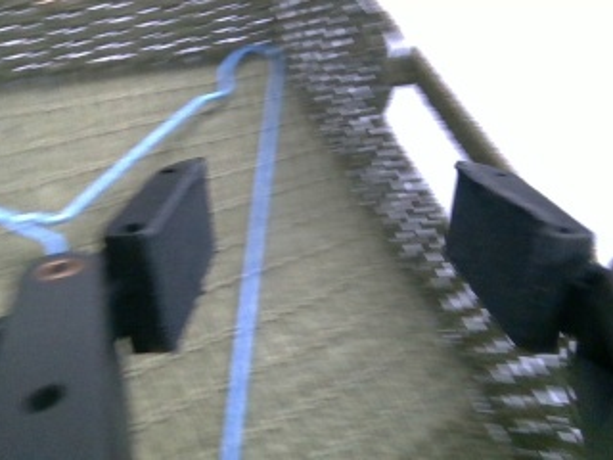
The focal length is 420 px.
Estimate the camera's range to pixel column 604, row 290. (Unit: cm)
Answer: 7.2 centimeters
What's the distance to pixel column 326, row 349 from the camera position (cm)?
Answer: 22.9 centimeters
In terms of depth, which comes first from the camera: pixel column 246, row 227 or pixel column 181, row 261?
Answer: pixel column 181, row 261
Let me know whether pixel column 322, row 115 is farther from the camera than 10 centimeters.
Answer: yes
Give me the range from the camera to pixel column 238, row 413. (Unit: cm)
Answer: 20.2 centimeters
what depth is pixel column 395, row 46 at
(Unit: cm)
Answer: 20.8 centimeters
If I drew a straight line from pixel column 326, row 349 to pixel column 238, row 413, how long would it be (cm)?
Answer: 5.7 centimeters
